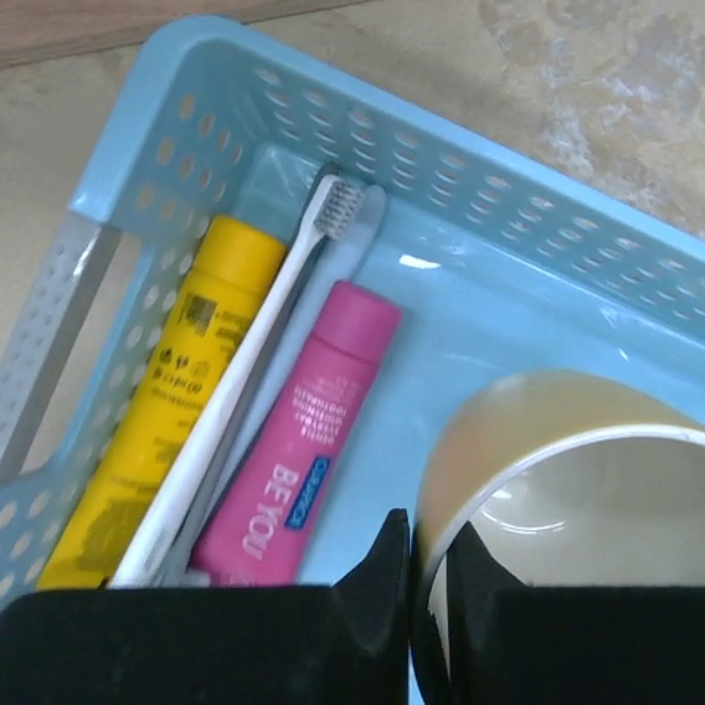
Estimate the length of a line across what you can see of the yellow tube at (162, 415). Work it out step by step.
True size ≈ 2.4 cm
Edge pixels: (131, 400), (191, 429)
Size in pixels = √((191 − 131)² + (429 − 400)²) = 67 px
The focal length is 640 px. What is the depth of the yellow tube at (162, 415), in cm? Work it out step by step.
Distance = focal length × true size / size in pixels = 640 × 2.4 / 67 = 22.9 cm
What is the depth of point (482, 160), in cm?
17.9
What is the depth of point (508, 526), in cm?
18.0
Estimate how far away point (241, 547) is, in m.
0.243
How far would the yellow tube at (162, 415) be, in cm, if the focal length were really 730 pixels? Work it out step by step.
Distance = focal length × true size / size in pixels = 730 × 2.4 / 67 = 26.1 cm
